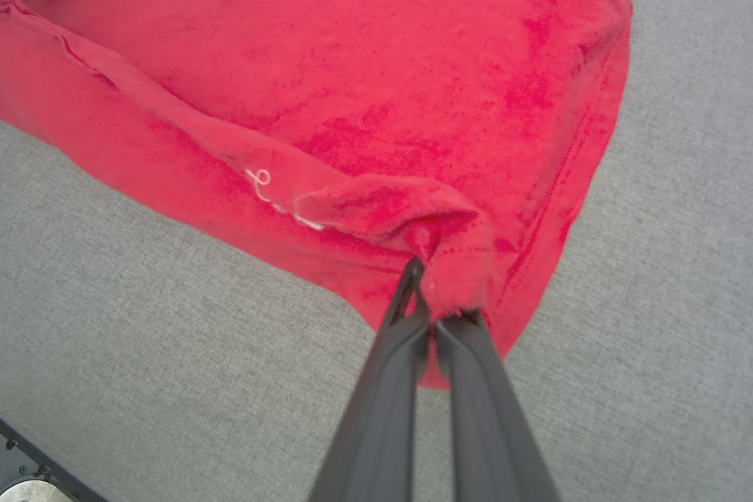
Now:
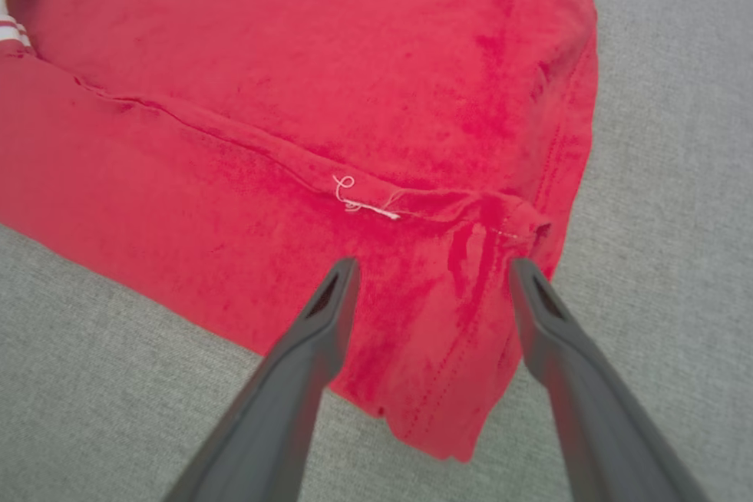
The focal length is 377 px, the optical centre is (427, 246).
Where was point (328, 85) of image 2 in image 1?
[390, 53]
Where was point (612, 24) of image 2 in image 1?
[646, 18]
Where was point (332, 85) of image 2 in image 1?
[394, 54]
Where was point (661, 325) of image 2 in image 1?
[667, 280]
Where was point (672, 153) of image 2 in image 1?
[690, 136]
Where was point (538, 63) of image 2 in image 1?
[578, 45]
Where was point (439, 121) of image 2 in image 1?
[486, 91]
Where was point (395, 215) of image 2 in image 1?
moved
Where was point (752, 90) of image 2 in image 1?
out of view
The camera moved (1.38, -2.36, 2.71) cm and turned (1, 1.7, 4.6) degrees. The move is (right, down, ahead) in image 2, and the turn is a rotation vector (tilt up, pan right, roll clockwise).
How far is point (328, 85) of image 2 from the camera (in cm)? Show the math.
Match in image 1: (390, 53)
Lens distortion: small
Without the rotation = (390, 53) rotated by (-1, -1.7, -4.6) degrees = (364, 64)
Disparity in x = 364 − 328 = 36 px
Pixels from centre = 364 − 427 = -63 px
Depth = (focal length × move right − pixels from centre × move ahead) / disparity = (377 × 1.38 − (-63) × 2.71) / 36 = (520.26 − (-170.73)) / 36 = 690.99 / 36 = 19.2 cm
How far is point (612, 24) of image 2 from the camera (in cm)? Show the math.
Match in image 1: (646, 18)
Lens distortion: small
Without the rotation = (646, 18) rotated by (-1, -1.7, -4.6) degrees = (611, 15)
Disparity in y = 15 − 24 = -9 px, too small to triangulate
Depth ≈ 22.1 cm
